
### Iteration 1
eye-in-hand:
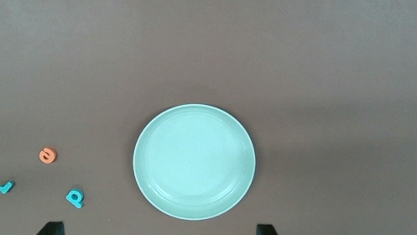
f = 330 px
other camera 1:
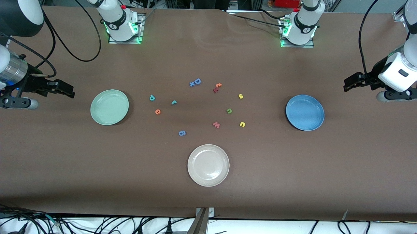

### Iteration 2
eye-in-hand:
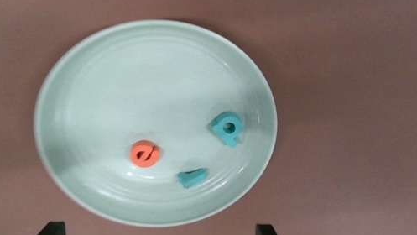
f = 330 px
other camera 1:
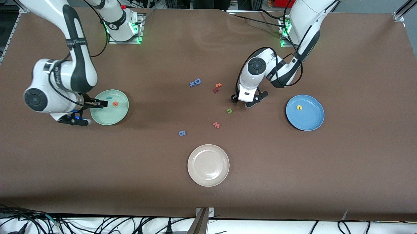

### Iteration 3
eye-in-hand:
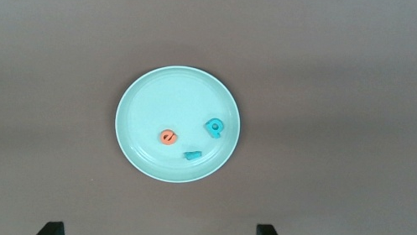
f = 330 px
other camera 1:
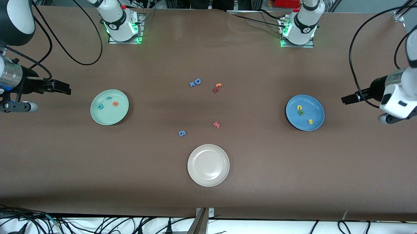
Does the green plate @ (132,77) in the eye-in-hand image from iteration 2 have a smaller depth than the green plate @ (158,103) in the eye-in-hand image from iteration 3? yes
